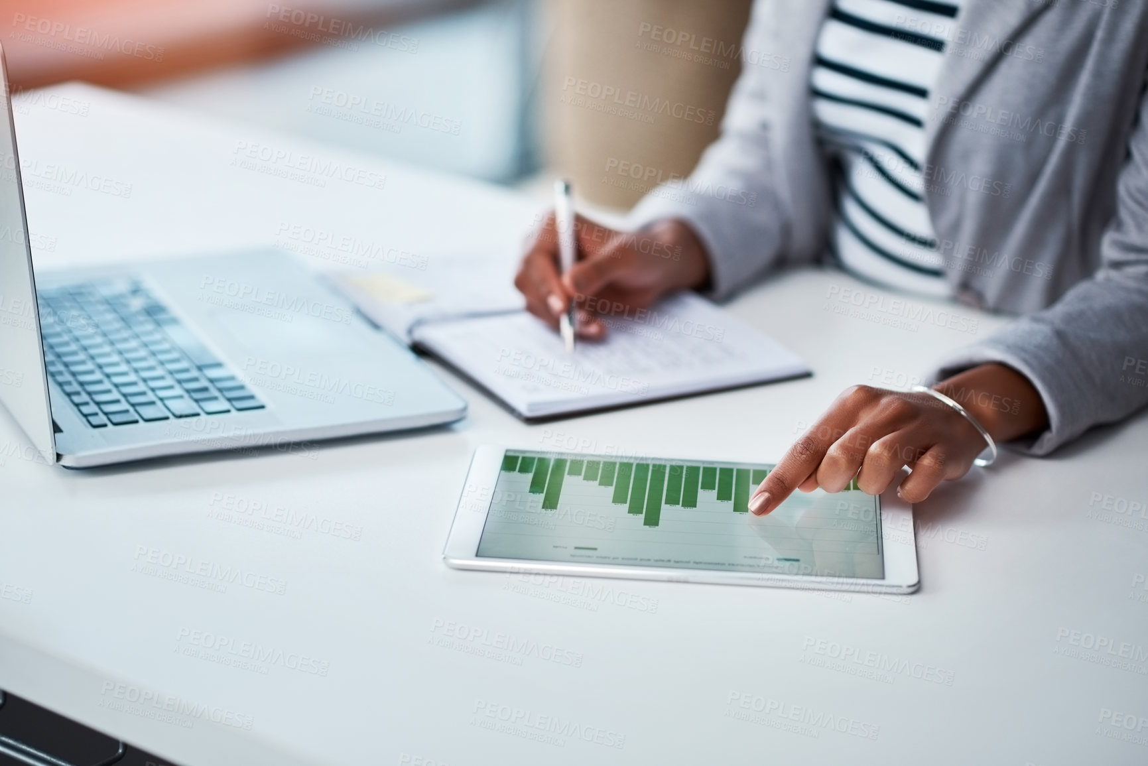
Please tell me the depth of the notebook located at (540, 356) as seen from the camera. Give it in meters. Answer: approximately 1.081 m
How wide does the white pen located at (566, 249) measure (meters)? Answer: approximately 0.010 m
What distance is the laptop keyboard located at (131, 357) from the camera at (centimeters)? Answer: approximately 102.2 cm
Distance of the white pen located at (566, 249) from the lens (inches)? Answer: approximately 45.2 in
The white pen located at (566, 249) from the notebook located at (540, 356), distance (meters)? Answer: approximately 0.097 m
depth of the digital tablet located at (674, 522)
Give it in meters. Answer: approximately 0.915 m
